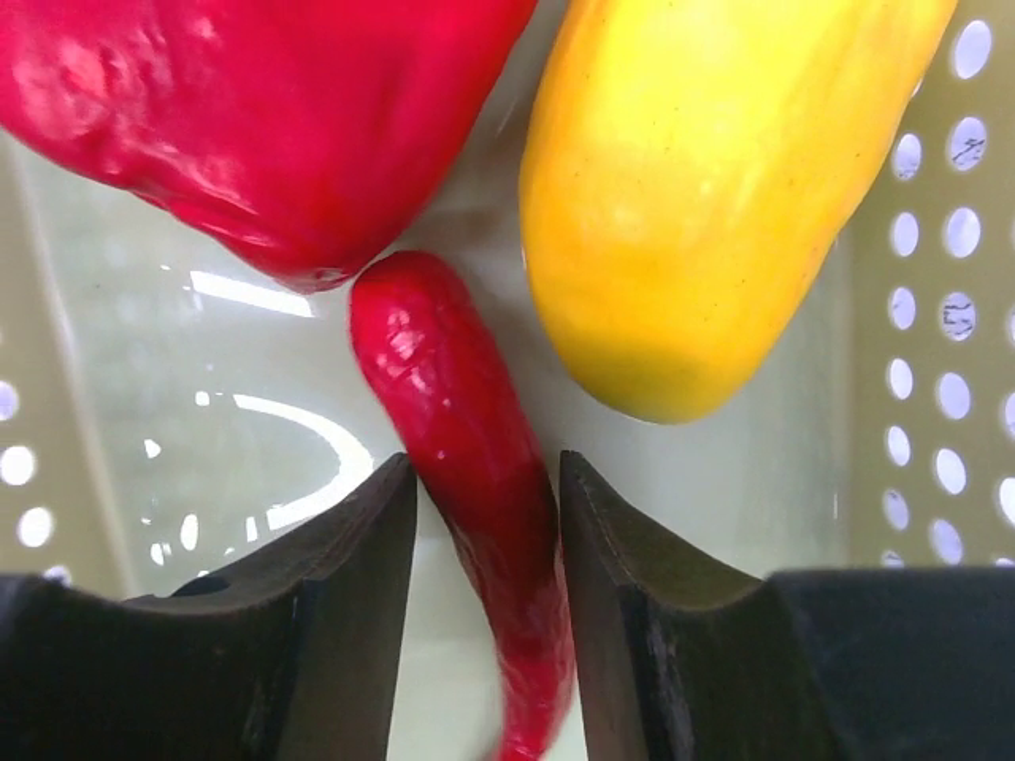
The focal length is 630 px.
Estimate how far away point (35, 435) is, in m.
0.144
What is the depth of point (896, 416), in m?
0.128
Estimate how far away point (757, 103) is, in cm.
8.6
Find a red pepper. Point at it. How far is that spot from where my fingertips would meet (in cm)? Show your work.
Where the fingertips would meet: pixel (486, 466), depth ≈ 14.9 cm
Red pepper: pixel (428, 355), depth ≈ 11.4 cm
Forward = object depth - fingertip depth = 11.4 - 14.9 = -3.5 cm
Right of the fingertips ≈ -0.9 cm
Down from the fingertips ≈ -2.5 cm
Distance = sqrt(forward^2 + right^2 + down^2) = sqrt((-3.5)^2 + (-0.9)^2 + (-2.5)^2) = 4.4 cm
